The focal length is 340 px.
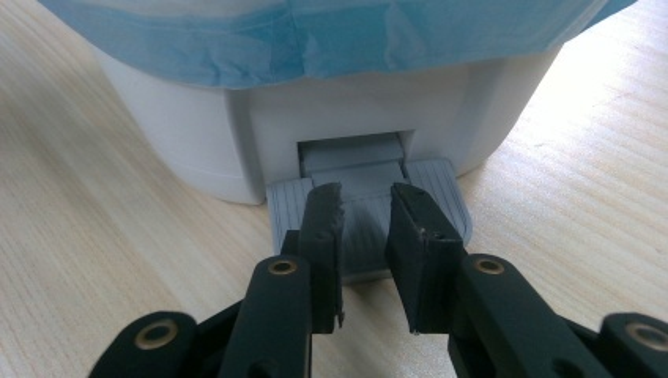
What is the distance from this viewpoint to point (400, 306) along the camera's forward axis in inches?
4.45

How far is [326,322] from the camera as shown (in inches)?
2.90

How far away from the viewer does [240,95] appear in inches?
3.56

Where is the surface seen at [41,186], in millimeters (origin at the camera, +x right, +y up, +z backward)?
(-121, 1, -141)

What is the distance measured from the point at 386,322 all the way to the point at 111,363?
82 millimetres

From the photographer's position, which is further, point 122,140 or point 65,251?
point 122,140

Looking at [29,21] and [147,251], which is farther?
[29,21]

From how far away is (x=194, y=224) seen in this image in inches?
5.18

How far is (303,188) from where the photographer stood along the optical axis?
0.107 m

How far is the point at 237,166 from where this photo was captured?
0.364 ft

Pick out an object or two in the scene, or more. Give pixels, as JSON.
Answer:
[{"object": "grey foot pedal", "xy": [437, 189]}]

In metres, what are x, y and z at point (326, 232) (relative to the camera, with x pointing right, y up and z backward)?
(-0.001, -0.009, -0.072)

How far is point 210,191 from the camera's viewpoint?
129 millimetres

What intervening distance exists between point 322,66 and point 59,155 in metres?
0.143

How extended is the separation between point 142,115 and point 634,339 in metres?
0.126

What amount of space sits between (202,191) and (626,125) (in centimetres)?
20.7

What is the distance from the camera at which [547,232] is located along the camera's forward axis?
13.2 centimetres

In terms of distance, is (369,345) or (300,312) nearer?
(300,312)
